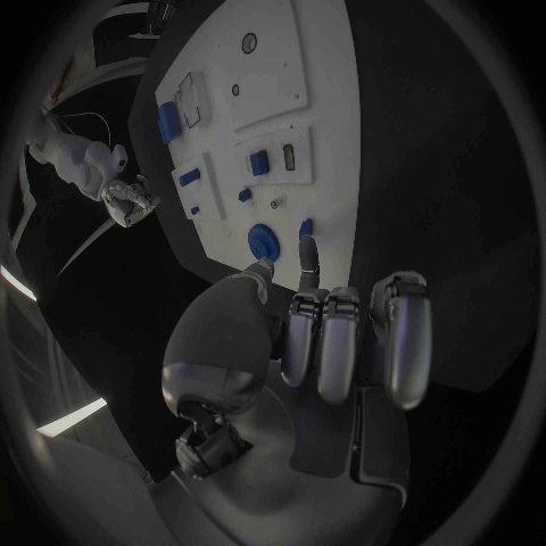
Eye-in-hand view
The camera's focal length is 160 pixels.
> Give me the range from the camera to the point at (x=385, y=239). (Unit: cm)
14.5 centimetres
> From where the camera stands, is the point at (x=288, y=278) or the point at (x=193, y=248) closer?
the point at (x=288, y=278)
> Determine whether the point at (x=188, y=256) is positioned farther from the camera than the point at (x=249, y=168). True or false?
true
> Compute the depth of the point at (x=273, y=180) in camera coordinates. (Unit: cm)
17.5 centimetres
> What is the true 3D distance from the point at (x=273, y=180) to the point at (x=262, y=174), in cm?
1.8 centimetres
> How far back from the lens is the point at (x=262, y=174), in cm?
16.2 centimetres
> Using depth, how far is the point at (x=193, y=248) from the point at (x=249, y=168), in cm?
34.2 centimetres
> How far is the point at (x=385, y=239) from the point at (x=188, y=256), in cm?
57.2 centimetres
